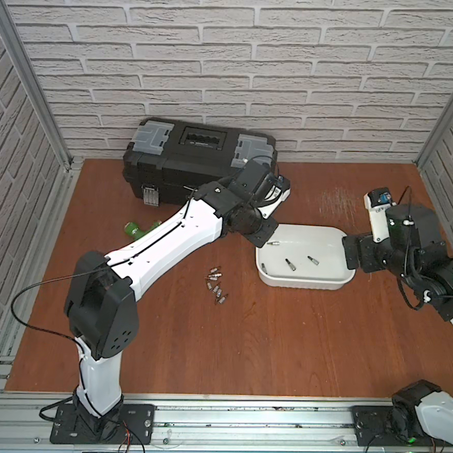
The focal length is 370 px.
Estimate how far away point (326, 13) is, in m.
0.895
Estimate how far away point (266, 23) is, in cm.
91.4
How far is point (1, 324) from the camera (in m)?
0.930
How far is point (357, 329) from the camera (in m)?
0.885
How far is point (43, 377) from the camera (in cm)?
81.7
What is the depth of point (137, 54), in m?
0.974
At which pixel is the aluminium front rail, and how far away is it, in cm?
(213, 438), 74.1 cm
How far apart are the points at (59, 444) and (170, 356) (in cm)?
26.3
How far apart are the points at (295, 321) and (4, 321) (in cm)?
72.6
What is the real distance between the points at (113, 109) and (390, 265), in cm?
86.9
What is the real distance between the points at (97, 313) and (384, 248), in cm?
46.6
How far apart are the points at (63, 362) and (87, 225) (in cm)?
37.4
